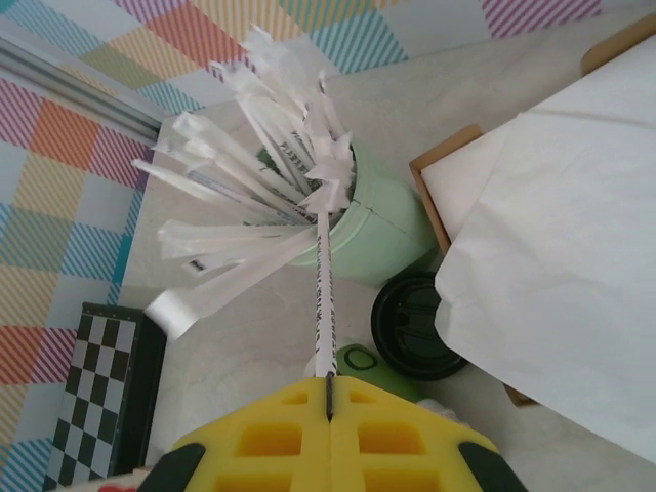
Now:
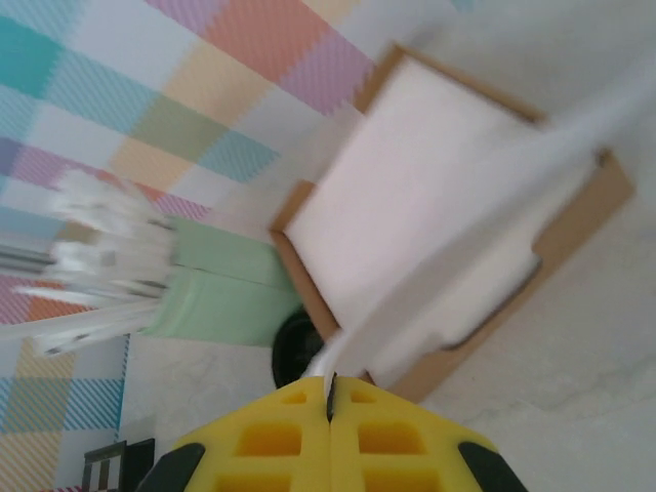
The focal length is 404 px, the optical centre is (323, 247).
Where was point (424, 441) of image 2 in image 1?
on the gripper
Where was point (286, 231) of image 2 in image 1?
[425, 171]
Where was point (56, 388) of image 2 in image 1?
[57, 229]
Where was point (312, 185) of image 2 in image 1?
[479, 133]
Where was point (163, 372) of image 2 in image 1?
hidden
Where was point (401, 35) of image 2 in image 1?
out of view
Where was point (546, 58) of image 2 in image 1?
out of view
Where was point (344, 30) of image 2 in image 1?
out of view
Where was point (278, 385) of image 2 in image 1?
[374, 332]
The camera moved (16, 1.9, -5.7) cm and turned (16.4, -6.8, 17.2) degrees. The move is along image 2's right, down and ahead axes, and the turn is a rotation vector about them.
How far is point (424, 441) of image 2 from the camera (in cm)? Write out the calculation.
Same point in image 1: it moves with the camera, so can't triangulate
Depth ≈ 6.4 cm
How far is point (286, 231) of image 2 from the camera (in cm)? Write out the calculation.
Same point in image 1: (425, 171)
Lens distortion: small
Without the rotation = (425, 171) rotated by (-16.4, 6.8, -17.2) degrees = (464, 251)
Disparity in x = 464 − 286 = 178 px
Pixels from centre = 464 − 323 = 141 px
Depth = (focal length × move right − pixels from centre × move ahead) ÷ disparity = (404 × 16 − 141 × (-5.7)) ÷ 178 = (6464 − (-803.7)) ÷ 178 = 7267.7 ÷ 178 = 40.8 cm
